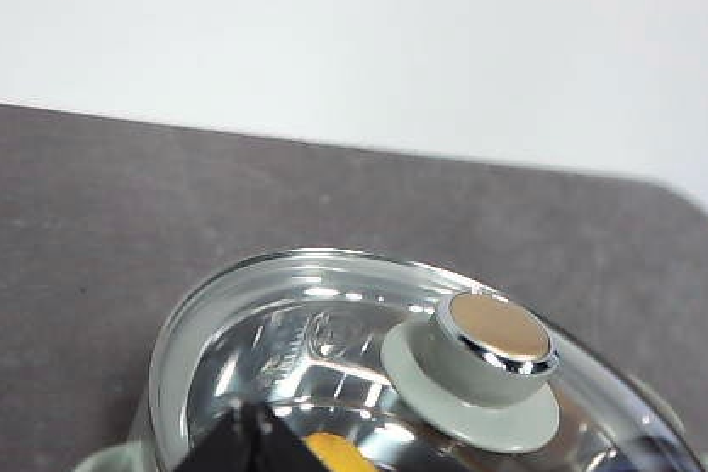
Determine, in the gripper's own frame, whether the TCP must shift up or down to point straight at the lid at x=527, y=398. Down
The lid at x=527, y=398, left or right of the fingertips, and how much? Right: 4.0 inches
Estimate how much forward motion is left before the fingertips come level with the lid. Approximately 5.2 inches
